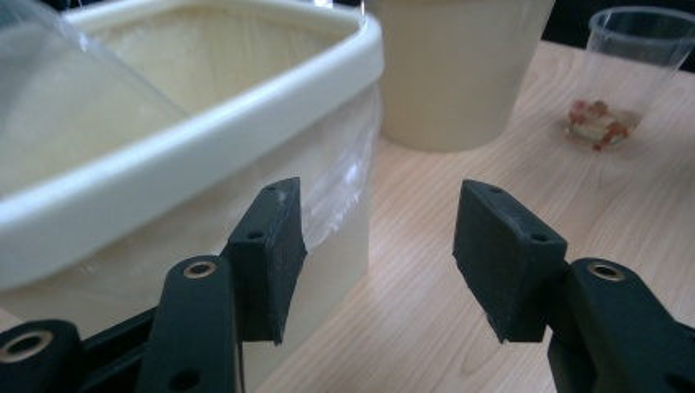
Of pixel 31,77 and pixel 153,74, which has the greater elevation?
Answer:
Pixel 31,77.
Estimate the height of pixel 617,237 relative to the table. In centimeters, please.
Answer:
0.0 centimetres.
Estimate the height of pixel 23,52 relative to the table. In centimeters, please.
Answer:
13.7 centimetres.
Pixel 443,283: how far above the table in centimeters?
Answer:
0.0 centimetres.
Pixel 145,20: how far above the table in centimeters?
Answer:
13.5 centimetres.
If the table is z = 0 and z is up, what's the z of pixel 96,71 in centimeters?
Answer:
11.9 centimetres.
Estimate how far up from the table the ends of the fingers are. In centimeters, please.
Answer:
10.9 centimetres.
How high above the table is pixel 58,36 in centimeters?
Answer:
14.0 centimetres.
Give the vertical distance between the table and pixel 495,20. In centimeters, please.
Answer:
10.8 centimetres.
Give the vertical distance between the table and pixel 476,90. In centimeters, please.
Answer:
5.6 centimetres.
